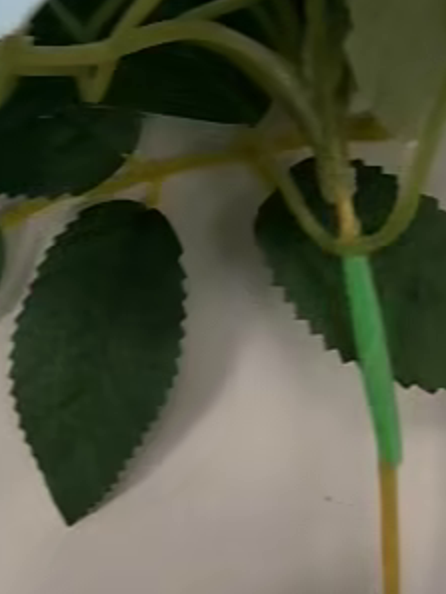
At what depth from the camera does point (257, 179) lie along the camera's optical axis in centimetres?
13.3

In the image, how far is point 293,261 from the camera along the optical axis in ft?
0.395

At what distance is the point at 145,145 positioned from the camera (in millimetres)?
137

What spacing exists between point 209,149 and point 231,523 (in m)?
0.066

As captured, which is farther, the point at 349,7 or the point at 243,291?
the point at 243,291

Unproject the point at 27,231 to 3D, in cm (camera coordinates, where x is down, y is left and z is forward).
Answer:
(-1.2, 3.5, 14.4)

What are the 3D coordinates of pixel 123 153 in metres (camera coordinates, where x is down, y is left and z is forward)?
(-0.025, 0.017, 0.136)

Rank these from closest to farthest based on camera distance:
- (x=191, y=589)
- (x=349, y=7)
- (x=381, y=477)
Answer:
(x=349, y=7), (x=381, y=477), (x=191, y=589)

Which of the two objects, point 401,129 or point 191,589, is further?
point 191,589

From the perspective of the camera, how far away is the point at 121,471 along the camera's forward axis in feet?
0.457

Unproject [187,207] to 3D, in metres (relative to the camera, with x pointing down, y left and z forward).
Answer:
(-0.016, 0.006, 0.137)

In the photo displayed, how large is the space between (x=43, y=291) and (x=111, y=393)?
2.2 centimetres

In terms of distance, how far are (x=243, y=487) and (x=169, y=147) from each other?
0.061m

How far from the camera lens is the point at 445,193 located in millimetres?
126

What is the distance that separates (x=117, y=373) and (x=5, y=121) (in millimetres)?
46

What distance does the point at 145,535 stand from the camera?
0.144 metres

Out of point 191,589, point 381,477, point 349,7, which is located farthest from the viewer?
point 191,589

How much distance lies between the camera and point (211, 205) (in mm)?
136

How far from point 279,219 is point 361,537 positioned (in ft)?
0.184

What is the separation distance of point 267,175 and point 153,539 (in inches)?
2.70

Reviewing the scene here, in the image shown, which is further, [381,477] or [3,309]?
[3,309]

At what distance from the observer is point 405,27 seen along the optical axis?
9.2cm

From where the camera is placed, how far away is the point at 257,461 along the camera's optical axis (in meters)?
0.137
